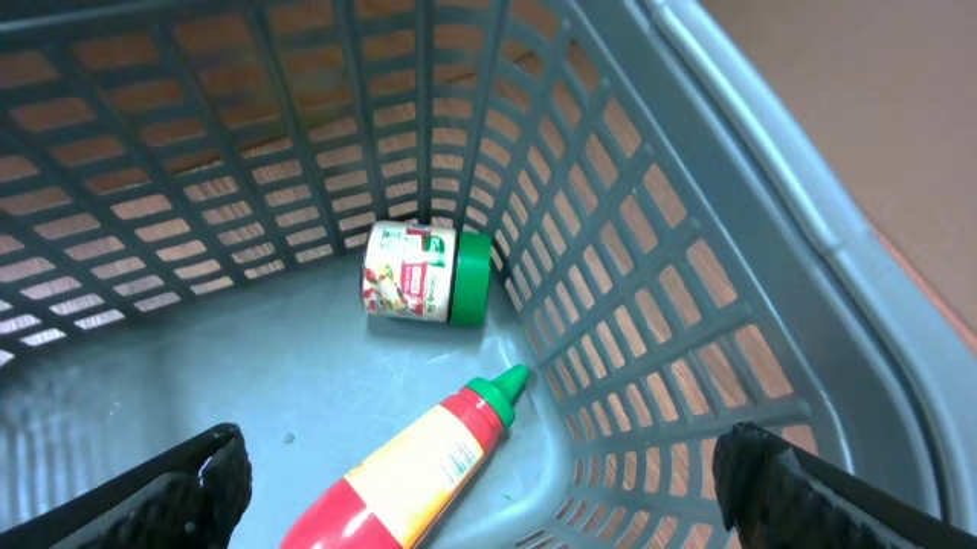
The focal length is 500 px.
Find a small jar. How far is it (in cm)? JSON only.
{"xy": [425, 276], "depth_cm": 32.4}
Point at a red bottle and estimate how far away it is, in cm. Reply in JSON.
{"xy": [377, 510], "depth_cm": 27.1}
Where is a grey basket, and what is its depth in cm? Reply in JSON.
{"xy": [455, 145], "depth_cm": 31.4}
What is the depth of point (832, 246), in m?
0.13
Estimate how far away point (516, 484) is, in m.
0.33
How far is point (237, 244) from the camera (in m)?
0.32
